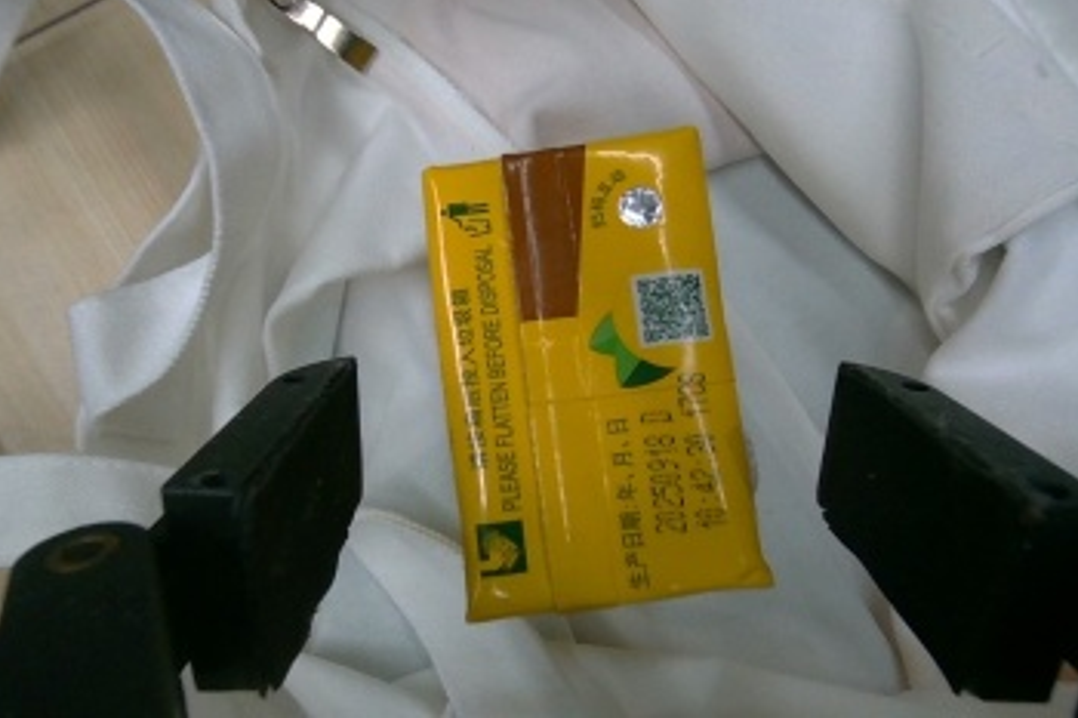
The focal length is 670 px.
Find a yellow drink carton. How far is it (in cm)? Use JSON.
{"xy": [599, 368], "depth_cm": 9.0}
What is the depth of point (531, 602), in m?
0.087
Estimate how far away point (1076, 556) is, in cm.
6.2
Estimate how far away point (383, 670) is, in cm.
16.2
